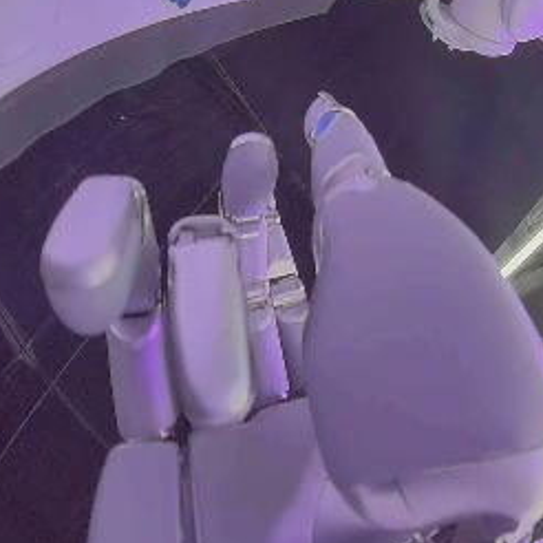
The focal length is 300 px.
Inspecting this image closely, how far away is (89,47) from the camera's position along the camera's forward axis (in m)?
0.210

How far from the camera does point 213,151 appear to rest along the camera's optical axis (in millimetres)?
937

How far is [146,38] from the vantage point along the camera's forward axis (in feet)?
0.879

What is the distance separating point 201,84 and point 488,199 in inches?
45.93

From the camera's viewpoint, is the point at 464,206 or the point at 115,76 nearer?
the point at 115,76

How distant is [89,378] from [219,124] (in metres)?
0.714

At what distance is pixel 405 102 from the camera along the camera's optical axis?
92.2 centimetres

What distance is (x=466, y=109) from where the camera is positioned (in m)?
0.870

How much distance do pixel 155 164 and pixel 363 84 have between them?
72.4 cm

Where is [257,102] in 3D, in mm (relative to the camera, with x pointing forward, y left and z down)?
(1020, 67, -486)

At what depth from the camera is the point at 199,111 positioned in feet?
2.952

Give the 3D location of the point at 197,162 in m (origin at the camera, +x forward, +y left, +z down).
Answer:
(0.899, 0.236, -0.263)

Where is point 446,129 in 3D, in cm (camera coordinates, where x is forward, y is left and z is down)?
(92.0, -64.5, -42.1)

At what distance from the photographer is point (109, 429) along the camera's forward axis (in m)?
0.648

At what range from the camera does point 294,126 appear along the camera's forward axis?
40.56 inches

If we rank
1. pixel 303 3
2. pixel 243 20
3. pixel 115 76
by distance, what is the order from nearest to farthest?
pixel 115 76
pixel 243 20
pixel 303 3

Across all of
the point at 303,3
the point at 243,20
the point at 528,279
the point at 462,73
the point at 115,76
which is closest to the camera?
the point at 115,76

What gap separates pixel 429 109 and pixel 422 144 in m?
0.112

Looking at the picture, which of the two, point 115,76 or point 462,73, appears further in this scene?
point 462,73

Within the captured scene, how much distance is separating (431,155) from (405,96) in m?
0.215

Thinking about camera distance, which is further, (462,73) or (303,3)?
(462,73)

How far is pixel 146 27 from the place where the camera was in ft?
0.825

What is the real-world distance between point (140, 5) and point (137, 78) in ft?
0.340
